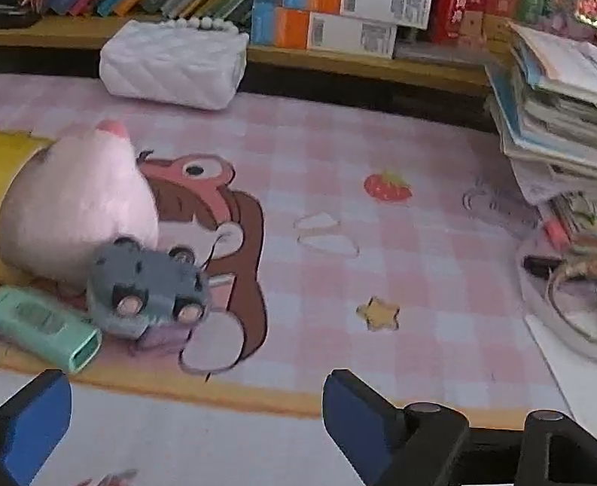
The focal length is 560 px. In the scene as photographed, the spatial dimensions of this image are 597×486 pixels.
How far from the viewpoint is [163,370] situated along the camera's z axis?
26.7cm

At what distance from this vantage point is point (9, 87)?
19.71 inches

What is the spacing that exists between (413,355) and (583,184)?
0.640 ft

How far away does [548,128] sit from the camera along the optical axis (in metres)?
0.36

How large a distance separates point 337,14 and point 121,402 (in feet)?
1.39

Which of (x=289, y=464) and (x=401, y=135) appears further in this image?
(x=401, y=135)

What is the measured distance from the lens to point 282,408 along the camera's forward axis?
0.854 feet

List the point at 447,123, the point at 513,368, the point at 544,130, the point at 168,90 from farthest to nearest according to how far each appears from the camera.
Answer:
the point at 447,123, the point at 168,90, the point at 544,130, the point at 513,368

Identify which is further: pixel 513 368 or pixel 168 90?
pixel 168 90

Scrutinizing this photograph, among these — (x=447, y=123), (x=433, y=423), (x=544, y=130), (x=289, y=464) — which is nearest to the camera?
(x=433, y=423)

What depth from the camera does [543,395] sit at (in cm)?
28.4

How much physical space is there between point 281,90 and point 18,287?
36.2 cm

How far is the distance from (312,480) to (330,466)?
12 millimetres

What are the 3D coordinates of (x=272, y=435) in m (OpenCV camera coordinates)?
(-0.010, 0.088, 0.247)

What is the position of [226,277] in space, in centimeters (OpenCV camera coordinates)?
(-4.2, 2.0, 32.7)

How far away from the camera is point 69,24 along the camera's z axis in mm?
558

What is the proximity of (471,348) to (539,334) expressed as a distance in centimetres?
5.3

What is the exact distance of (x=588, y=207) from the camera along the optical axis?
1.240ft

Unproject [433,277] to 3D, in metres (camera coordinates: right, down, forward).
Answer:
(0.086, 0.022, 0.352)

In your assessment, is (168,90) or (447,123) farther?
(447,123)

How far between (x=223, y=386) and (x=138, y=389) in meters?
0.04

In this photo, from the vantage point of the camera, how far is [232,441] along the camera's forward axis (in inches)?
9.51

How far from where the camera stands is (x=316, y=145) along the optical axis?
0.47m
